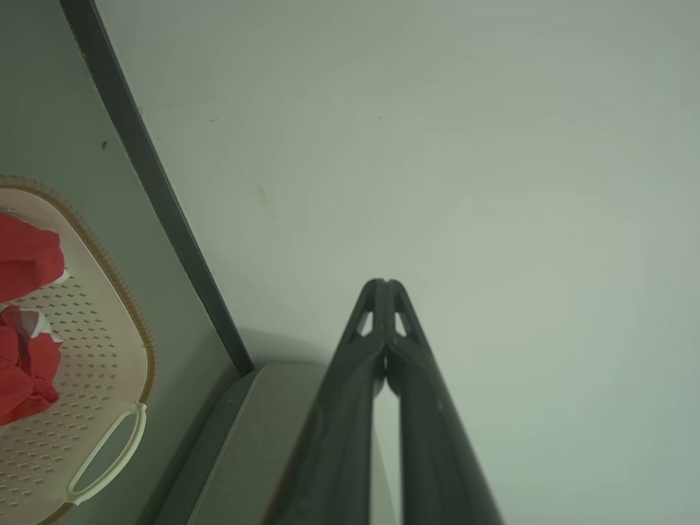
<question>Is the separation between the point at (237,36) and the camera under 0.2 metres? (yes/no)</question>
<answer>No</answer>
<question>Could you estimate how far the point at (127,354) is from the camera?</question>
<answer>Estimated at 34.8 centimetres.</answer>
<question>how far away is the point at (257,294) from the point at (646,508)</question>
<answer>Roughly 72.4 centimetres.</answer>
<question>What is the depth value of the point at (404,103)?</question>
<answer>35.0 centimetres from the camera.</answer>
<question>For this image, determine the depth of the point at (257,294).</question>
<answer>Approximately 51.4 centimetres.</answer>
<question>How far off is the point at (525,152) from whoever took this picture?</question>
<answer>Maybe 33.7 centimetres.</answer>
